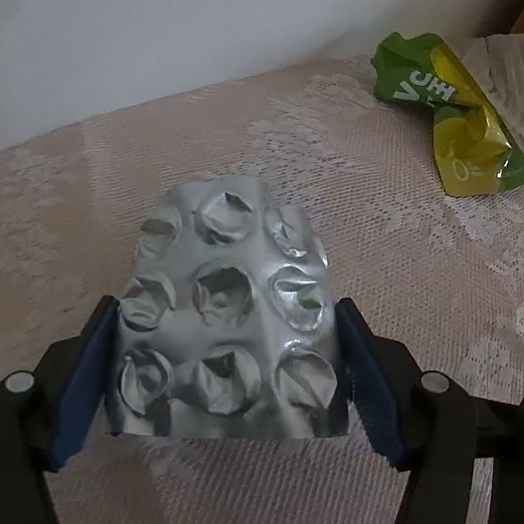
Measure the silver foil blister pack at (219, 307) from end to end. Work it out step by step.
True size ≈ 5.6 cm
Edge pixels: (119, 307), (333, 307)
Size in the image = 333 − 119 = 214 px
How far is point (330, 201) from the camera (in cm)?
16.5
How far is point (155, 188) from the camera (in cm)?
16.2
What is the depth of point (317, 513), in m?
0.10
